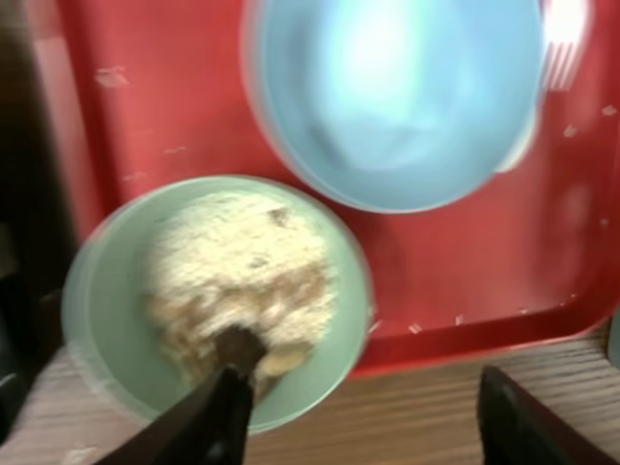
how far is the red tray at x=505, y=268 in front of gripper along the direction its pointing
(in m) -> 0.152
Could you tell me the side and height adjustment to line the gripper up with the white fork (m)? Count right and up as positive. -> 0.103, 0.049
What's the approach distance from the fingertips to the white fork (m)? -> 0.171
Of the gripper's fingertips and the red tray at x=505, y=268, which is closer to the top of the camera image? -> the red tray at x=505, y=268
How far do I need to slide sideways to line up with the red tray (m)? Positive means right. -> 0.085
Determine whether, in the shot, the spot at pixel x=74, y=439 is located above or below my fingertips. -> below
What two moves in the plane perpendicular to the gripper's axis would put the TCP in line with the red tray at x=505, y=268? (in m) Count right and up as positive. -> 0.085, -0.058
